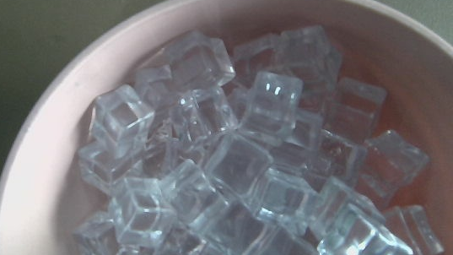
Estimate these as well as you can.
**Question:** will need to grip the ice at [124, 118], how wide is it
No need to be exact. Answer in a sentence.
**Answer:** The breadth of the ice at [124, 118] is about 0.03 m.

